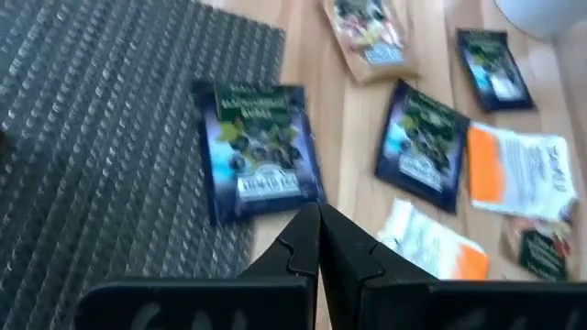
Let me know the depth of point x=326, y=165. Report lengths in cm. Number only.
=> 17.6
How far away does point x=572, y=104 sit from the point where this was shot, in cm? Number only.
=> 27.3
Verify: point x=307, y=257 has smaller depth from the camera than point x=134, y=56. Write 1 for yes and 0 for no.
=> 1
distance point x=56, y=84 and point x=313, y=113
Report lengths in cm. Number only.
=> 13.4
